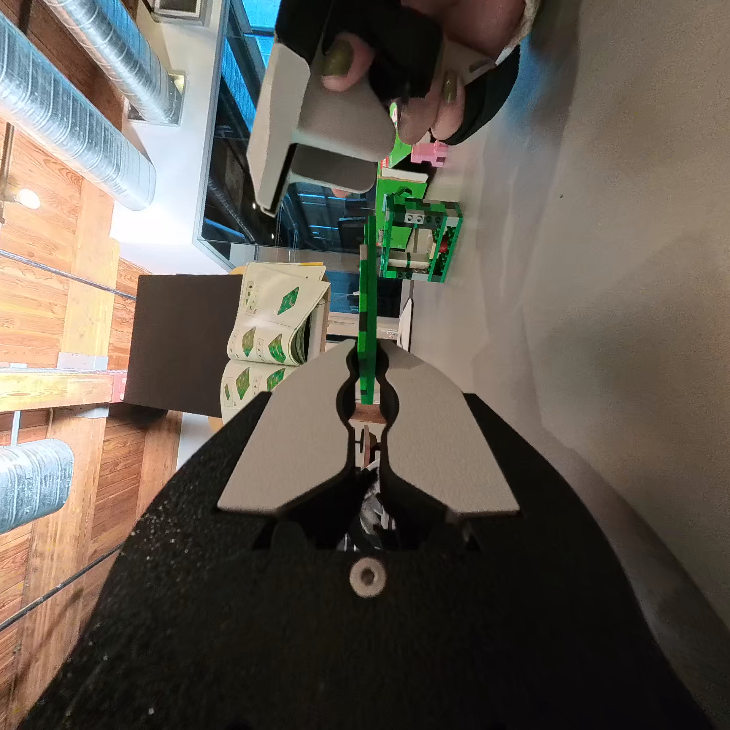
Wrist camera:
Query: Looking at this photo, is point (533,294) or point (37,466) farther from where the picture was taken?
Result: Point (37,466), I'd say.
Query: Looking at this photo, is point (340,117) or point (286,584) farther from where the picture was taken?
Result: Point (340,117), I'd say.
Query: Looking at this photo, is point (166,369) or point (679,289) farther from where the picture was taken?
Result: Point (166,369), I'd say.
